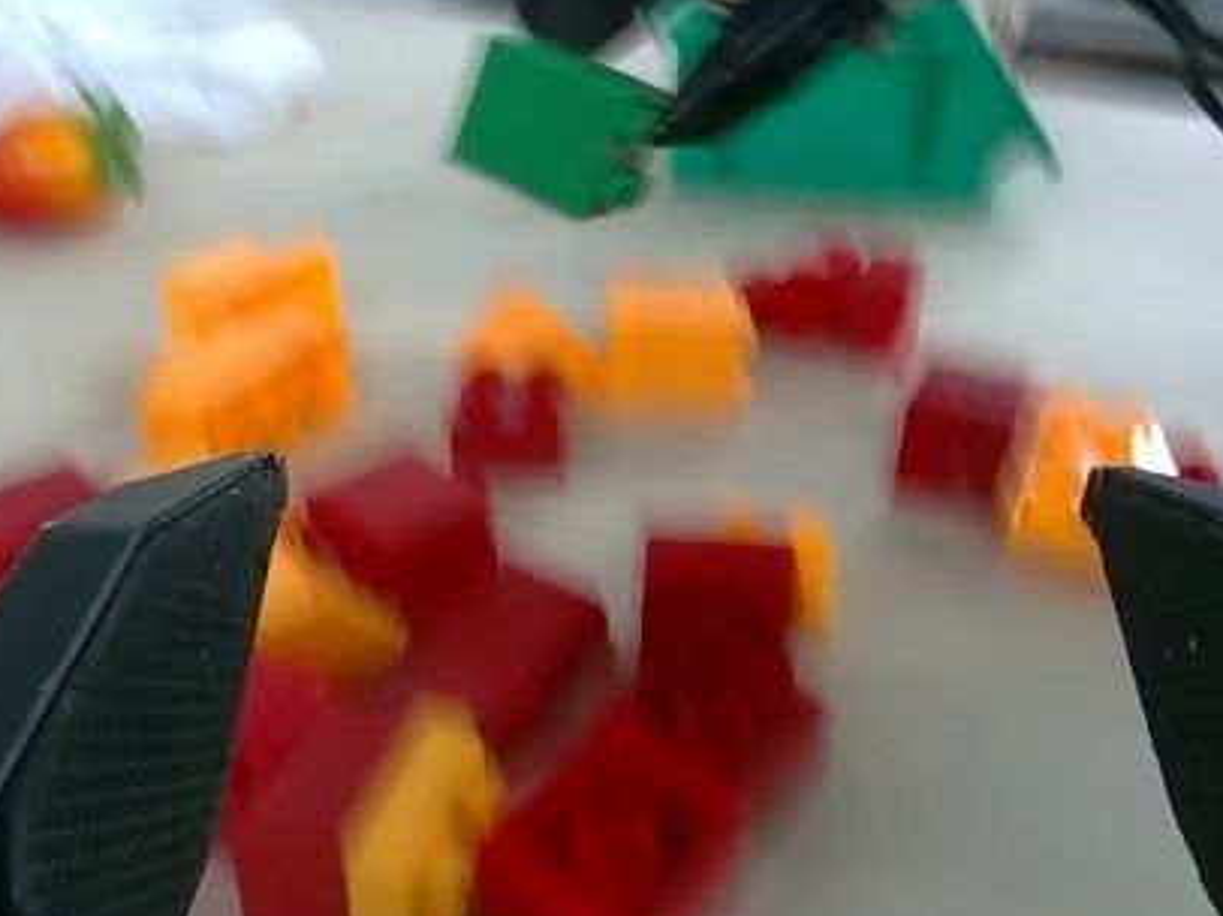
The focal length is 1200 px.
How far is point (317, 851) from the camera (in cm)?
17.1
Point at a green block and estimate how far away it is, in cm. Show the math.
Location: (555, 122)
Opposite edges: (469, 94), (645, 164)
Size in pixels = √((645 - 469)² + (164 - 94)²) = 189 px
Physical size ≈ 5.6 cm
Depth = focal length · physical size / size in pixels = 1200 · 5.6 / 189 = 35.6 cm
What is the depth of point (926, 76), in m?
0.54
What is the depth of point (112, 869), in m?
0.07
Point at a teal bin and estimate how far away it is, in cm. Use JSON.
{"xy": [908, 109], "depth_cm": 54.3}
